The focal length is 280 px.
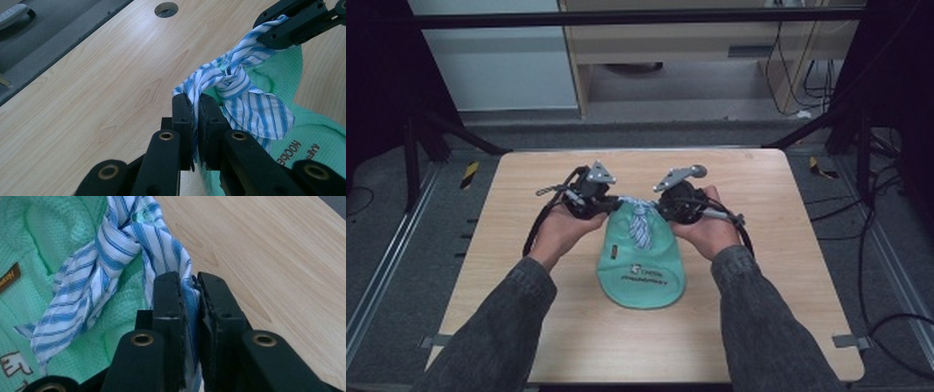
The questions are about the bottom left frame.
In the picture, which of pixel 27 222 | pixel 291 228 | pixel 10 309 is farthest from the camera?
pixel 291 228

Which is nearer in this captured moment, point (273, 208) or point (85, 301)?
point (85, 301)

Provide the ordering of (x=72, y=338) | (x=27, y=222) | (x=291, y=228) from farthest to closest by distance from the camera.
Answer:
(x=291, y=228)
(x=27, y=222)
(x=72, y=338)

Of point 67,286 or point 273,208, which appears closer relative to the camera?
point 67,286

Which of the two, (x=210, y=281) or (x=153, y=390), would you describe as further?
(x=210, y=281)

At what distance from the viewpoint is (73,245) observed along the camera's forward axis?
0.13 metres

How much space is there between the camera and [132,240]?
9.8 centimetres

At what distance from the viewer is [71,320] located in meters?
0.10

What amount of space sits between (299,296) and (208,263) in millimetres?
96

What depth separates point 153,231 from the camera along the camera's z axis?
0.09 meters

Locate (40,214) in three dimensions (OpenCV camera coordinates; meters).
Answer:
(-0.067, -0.040, 0.136)

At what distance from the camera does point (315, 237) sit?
319 mm

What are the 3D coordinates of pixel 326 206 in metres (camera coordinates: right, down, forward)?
(0.190, -0.108, 0.344)

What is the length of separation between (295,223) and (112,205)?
0.913 ft

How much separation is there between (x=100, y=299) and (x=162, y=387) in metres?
0.06

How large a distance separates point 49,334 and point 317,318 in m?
0.25

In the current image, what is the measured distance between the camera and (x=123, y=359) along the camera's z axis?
0.199ft

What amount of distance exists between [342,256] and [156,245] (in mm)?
296

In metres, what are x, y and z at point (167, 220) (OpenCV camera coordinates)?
(-0.006, -0.075, 0.282)

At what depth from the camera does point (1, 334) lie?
19.0 cm

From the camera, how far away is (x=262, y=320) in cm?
25.9

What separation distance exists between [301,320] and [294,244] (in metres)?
0.09

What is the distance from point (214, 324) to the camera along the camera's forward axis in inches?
2.91
